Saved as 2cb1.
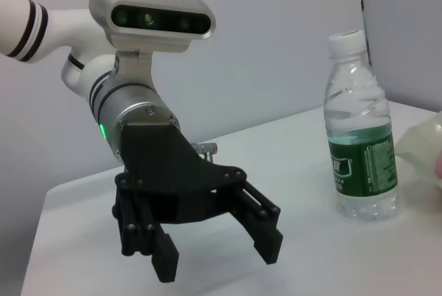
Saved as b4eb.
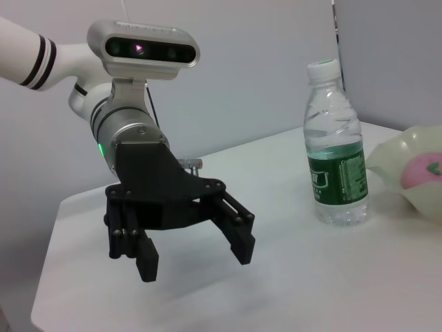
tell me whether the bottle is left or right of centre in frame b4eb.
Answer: right
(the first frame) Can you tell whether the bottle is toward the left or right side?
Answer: right
